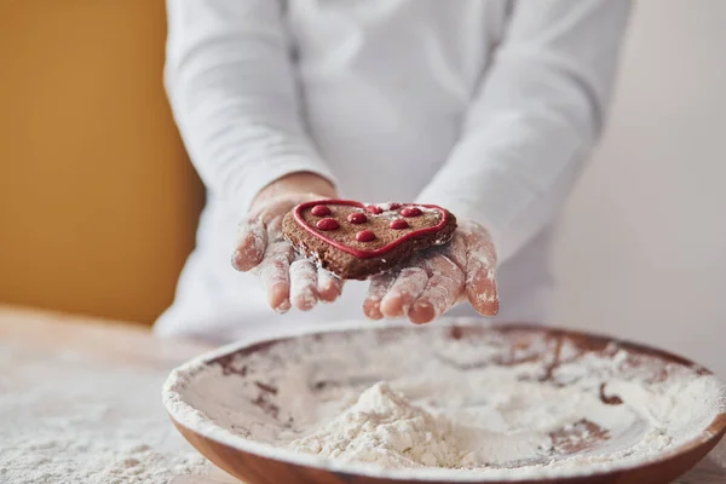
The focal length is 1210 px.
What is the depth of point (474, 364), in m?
0.788
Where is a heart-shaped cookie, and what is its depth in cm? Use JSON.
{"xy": [364, 234], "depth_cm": 66.4}
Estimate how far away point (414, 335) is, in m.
0.807
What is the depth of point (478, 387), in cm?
76.5
